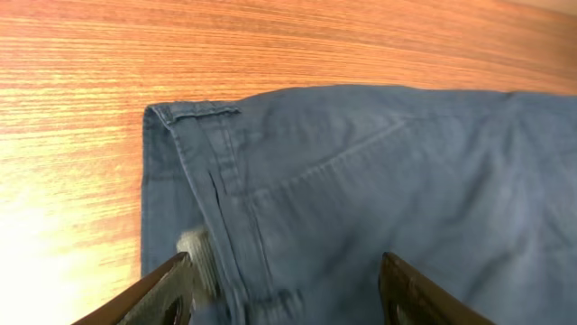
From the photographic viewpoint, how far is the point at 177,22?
208 millimetres

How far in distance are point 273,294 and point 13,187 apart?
0.147m

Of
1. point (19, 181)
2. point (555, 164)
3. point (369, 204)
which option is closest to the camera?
point (19, 181)

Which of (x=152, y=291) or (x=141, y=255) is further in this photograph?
(x=141, y=255)

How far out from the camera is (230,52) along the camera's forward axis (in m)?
0.216

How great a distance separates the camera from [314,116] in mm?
218

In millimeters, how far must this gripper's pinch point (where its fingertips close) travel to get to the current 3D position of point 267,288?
85

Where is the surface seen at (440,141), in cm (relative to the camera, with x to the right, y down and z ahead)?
(13.5, -1.9, 25.8)

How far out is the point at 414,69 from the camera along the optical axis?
0.283 m

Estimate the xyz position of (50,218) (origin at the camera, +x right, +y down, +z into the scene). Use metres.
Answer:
(-0.122, 0.028, 0.148)

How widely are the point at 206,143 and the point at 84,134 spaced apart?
2.66 inches

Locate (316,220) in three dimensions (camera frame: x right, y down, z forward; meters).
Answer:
(0.018, 0.038, 0.193)

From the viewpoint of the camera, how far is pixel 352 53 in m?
0.260

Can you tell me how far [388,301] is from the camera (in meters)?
0.087

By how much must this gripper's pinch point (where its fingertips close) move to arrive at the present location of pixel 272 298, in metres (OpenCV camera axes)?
(-0.008, 0.045, 0.074)

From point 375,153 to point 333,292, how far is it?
10.6 cm

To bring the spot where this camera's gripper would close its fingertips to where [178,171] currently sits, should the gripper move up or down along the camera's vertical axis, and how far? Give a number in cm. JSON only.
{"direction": "up", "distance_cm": 2.9}

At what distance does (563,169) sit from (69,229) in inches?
17.67

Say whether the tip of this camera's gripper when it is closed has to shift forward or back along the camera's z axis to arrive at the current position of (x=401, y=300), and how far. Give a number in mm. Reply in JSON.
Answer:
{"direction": "back", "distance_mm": 18}

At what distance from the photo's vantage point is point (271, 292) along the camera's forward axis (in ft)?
0.557

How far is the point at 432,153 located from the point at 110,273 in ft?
0.807

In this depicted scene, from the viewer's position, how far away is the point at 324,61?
0.246 m

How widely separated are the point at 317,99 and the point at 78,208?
169 millimetres

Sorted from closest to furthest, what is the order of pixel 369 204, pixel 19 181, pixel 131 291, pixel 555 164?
pixel 131 291
pixel 19 181
pixel 369 204
pixel 555 164

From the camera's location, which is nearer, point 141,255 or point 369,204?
point 141,255

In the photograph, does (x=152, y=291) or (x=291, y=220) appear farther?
(x=291, y=220)

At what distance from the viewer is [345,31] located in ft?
0.871
